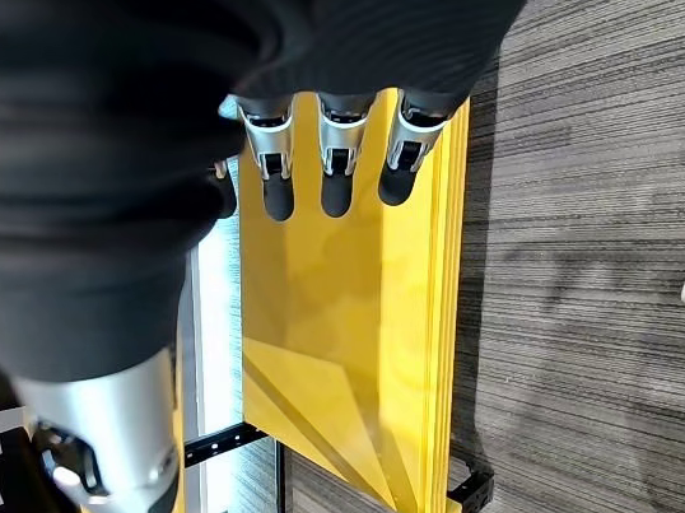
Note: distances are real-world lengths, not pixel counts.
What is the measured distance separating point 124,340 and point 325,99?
0.102 m

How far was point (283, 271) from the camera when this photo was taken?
662 mm

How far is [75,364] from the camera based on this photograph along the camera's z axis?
59mm

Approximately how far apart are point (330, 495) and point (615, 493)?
0.543 m

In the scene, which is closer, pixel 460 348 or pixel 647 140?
pixel 647 140

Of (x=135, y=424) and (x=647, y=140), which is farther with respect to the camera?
(x=647, y=140)

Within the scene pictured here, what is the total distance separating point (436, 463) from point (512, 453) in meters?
0.198

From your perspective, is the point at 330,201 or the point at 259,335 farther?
the point at 259,335

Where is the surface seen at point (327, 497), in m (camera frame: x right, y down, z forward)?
(-0.032, 0.534, 0.861)

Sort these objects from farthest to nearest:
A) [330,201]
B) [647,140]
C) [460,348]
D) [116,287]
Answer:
1. [460,348]
2. [647,140]
3. [330,201]
4. [116,287]

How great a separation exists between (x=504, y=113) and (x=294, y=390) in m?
0.536

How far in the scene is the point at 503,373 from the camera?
62.8 cm

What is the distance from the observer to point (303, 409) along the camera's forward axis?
0.636m

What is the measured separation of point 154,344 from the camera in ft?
0.217

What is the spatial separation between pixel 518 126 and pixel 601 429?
1.422ft

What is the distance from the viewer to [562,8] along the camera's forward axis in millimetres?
577

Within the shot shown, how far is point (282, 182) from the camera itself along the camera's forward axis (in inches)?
6.69

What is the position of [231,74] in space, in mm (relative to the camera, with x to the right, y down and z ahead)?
(-16, -26, 57)

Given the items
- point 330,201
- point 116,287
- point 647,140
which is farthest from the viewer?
point 647,140

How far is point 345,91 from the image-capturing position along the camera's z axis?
8.3 centimetres

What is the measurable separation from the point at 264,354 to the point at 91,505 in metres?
0.646

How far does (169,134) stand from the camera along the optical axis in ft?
0.167

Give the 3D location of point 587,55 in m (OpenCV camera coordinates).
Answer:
(0.315, -0.259, 0.559)
